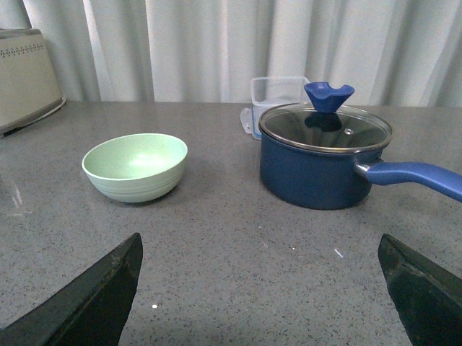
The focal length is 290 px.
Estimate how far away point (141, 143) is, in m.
0.43
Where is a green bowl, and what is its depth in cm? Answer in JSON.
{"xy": [133, 169], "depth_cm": 42.2}
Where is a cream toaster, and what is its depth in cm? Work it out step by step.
Pixel: (31, 94)
Edge pixels: (32, 29), (32, 122)
Span in pixels = 122 - 29 = 93 px
Real span ~ 20.1 cm
Depth = focal length * real span / span in pixels = 290 * 20.1 / 93 = 62.7 cm
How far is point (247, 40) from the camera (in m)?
0.68
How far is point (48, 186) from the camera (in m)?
0.41
